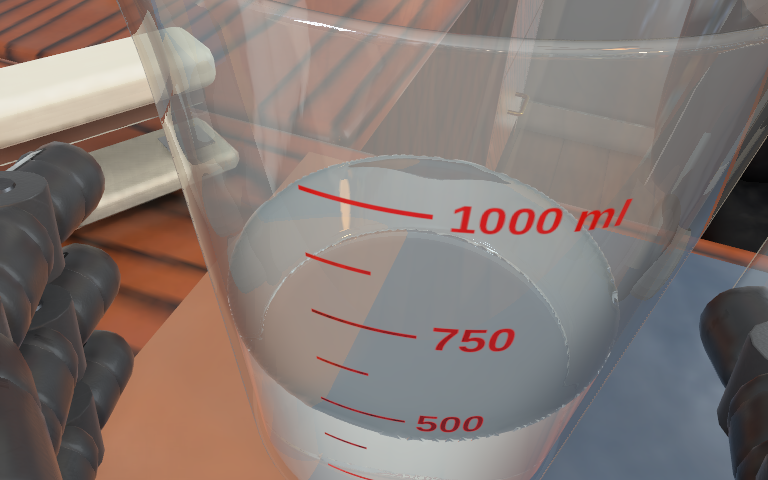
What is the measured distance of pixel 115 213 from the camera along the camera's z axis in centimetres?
25.4

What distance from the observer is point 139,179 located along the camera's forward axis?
256mm

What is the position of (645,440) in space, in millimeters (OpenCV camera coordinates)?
(82, 63, 190)

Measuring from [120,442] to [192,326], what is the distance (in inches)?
1.81

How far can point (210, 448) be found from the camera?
0.181 metres

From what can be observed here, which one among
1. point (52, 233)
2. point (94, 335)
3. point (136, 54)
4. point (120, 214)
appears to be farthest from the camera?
point (120, 214)

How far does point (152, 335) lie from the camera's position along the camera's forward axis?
21.1 cm

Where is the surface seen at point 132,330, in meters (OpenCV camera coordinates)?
(-0.088, 0.032, 0.213)

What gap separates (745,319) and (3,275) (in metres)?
0.129

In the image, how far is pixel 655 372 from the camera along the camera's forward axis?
0.688ft

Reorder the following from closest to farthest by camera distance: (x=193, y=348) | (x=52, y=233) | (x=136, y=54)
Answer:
(x=52, y=233)
(x=193, y=348)
(x=136, y=54)

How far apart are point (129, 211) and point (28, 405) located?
21.2 cm

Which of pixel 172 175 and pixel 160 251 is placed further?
pixel 172 175

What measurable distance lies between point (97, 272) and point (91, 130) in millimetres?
134

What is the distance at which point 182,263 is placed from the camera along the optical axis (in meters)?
0.238

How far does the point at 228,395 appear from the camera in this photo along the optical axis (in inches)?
7.66

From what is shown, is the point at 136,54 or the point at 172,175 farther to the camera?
the point at 172,175

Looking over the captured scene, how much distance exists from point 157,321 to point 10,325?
0.141 m

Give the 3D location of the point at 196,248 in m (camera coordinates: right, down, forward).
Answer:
(-0.075, 0.003, 0.244)

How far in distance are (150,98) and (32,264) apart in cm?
16.6

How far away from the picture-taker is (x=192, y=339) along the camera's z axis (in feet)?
0.689

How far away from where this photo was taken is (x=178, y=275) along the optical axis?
0.233 metres

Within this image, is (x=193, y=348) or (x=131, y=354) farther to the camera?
(x=193, y=348)
